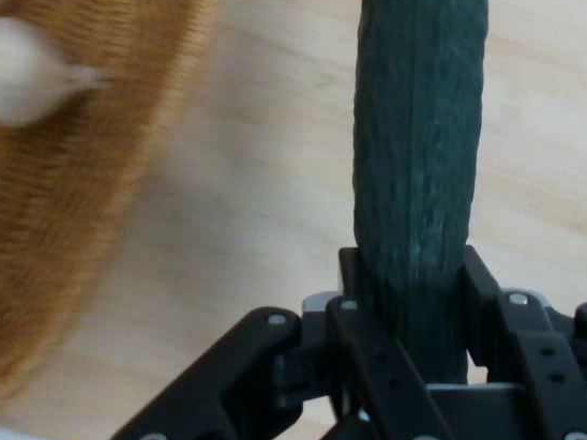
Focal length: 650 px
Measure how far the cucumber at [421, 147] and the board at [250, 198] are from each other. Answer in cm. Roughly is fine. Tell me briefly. The Euclidean distance from the cucumber at [421, 147] to the board at [250, 198] measures 20 centimetres.
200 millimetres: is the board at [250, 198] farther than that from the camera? yes
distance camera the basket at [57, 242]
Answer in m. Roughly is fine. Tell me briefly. The estimated depth of the basket at [57, 242] from the camera is 0.32 metres.
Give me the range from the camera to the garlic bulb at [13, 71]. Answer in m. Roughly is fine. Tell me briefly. The garlic bulb at [13, 71] appears at a camera distance of 0.29 metres.
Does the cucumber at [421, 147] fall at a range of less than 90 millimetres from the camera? no
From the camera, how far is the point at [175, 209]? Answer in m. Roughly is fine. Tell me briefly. The z-distance from the camera to the point at [175, 209] is 0.34 metres.
